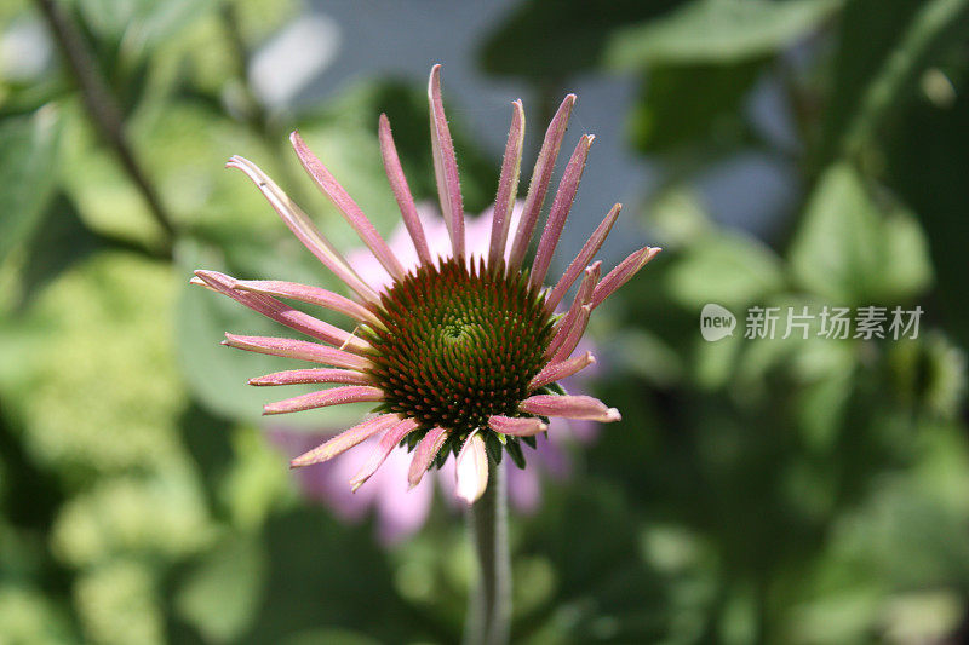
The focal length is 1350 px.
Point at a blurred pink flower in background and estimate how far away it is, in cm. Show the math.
Position in the image: (396, 466)
Opposite edges: (389, 543), (491, 209)
Size in pixels = sqrt((491 - 389)^2 + (543 - 209)^2) = 349 px
Physical size: about 8.9 cm
Distance from the camera = focal length * physical size / size in pixels = 1350 * 8.9 / 349 = 34.4 cm
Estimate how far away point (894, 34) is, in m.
0.276
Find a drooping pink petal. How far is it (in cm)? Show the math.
Position in the image: (445, 165)
Opposite edges: (433, 68), (459, 257)
Size in pixels = sqrt((459 - 433)^2 + (257 - 68)^2) = 191 px
Physical size: about 3.0 cm
Distance from the camera = focal length * physical size / size in pixels = 1350 * 3.0 / 191 = 21.2 cm
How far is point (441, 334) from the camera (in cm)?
22.7
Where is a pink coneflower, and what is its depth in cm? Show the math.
Position in the image: (440, 316)
Opposite edges: (251, 381), (658, 251)
Size in pixels = sqrt((658 - 251)^2 + (381 - 251)^2) = 427 px
Physical size: about 6.9 cm
Distance from the camera = focal length * physical size / size in pixels = 1350 * 6.9 / 427 = 21.8 cm
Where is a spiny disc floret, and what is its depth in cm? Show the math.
Position in the image: (458, 344)
Opposite edges: (383, 402), (538, 291)
Size in pixels = sqrt((538 - 383)^2 + (402 - 291)^2) = 191 px
Physical size: about 3.1 cm
Distance from the camera = focal length * physical size / size in pixels = 1350 * 3.1 / 191 = 21.9 cm
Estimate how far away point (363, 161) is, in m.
0.361
